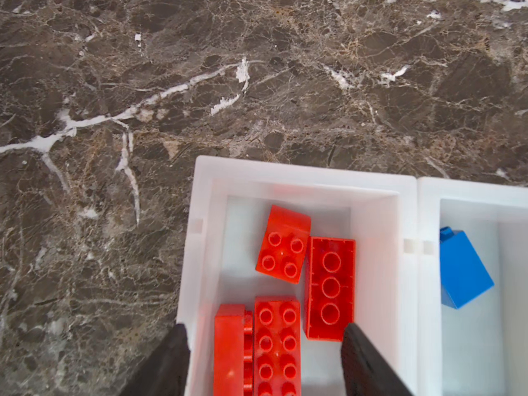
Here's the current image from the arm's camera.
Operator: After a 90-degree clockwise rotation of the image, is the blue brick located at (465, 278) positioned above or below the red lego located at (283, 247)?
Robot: below
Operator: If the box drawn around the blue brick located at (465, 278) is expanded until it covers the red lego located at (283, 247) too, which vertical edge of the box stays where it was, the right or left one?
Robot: right
